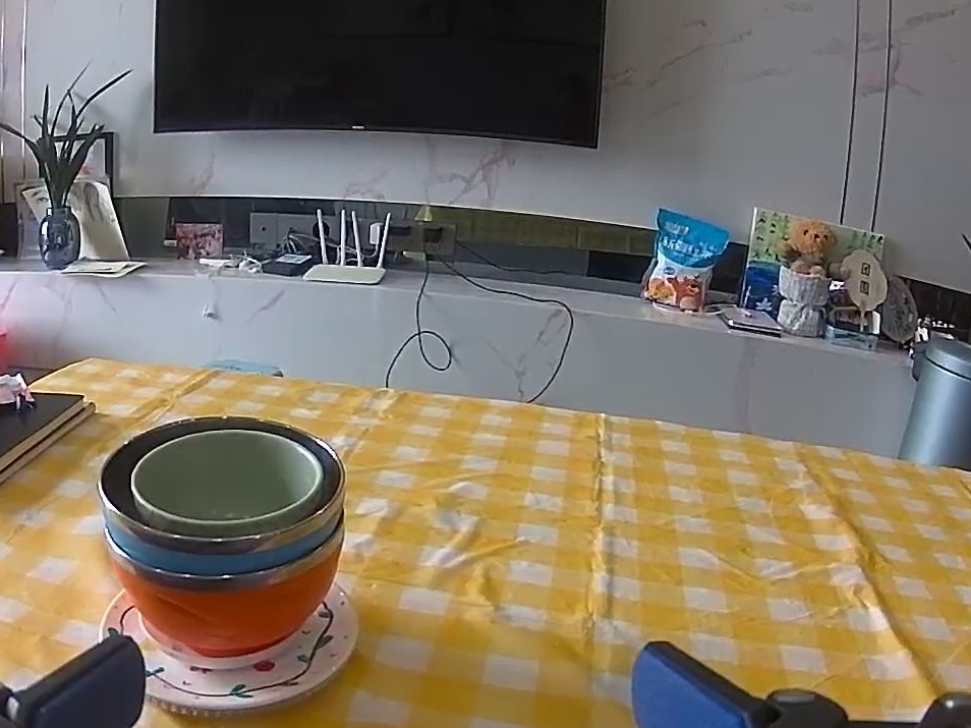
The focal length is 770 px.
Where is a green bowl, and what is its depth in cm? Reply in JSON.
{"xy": [208, 483], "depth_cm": 41.3}
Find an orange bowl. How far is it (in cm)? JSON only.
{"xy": [213, 621], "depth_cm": 36.0}
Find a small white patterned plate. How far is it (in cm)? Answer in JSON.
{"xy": [276, 676], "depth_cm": 39.4}
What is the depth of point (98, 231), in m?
2.095
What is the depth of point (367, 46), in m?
1.746
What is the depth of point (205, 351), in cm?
200.1
